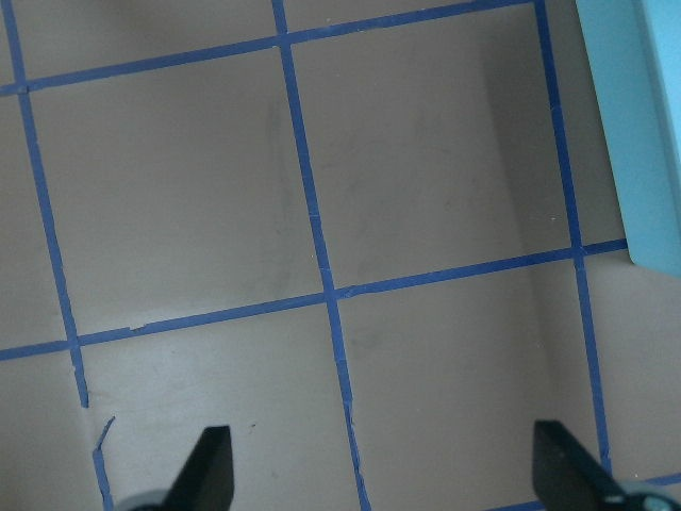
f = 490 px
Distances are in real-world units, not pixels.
- Kindly provide the distance between the spot at 214,128 and the spot at 645,274.
- 17.0 in
- camera to the spot at 9,272 distance pls
- Somewhere near 18.2 in.
- i need the depth for the spot at 63,409
- The depth is 18.6 in.
- What's the depth of the spot at 645,274 in this frame?
- It's about 18.7 in away.
- Estimate the distance between the camera and the spot at 598,264.
- I'd say 18.6 in.
